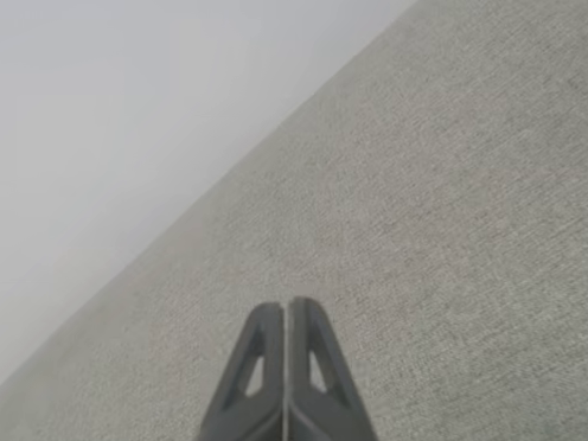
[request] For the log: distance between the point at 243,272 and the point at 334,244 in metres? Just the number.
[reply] 0.067
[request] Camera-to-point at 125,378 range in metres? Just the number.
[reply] 0.349
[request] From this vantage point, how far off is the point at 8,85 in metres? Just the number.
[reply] 0.568
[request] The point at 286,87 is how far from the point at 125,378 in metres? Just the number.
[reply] 0.370
